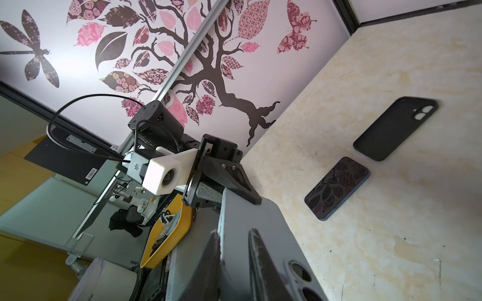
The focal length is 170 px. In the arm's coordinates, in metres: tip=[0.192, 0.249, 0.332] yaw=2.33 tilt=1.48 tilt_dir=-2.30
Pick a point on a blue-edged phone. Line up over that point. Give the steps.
Blue-edged phone: pixel (338, 187)
Spot straight below the gripper: (280, 266)
Offset right in the picture ≈ 0.033 m
Offset up in the picture ≈ 0.212 m
Picture right, in the arm's axes = (cos(yaw), sin(yaw)) = (cos(2.33), sin(2.33)) = (-0.688, 0.725)
Picture up, in the arm's axes = (-sin(yaw), cos(yaw)) = (-0.725, -0.688)
Move = offset right × picture right + offset up × picture up = 0.033 × (-0.688, 0.725) + 0.212 × (-0.725, -0.688) = (-0.176, -0.122) m
Target = tip + move = (0.192, 0.249) + (-0.176, -0.122) = (0.016, 0.127) m
Distance to move = √((-0.176)² + (-0.122)²) = 0.214 m
Lined up before moving (within 0.02 m)? 0.214 ≥ 0.02, so no
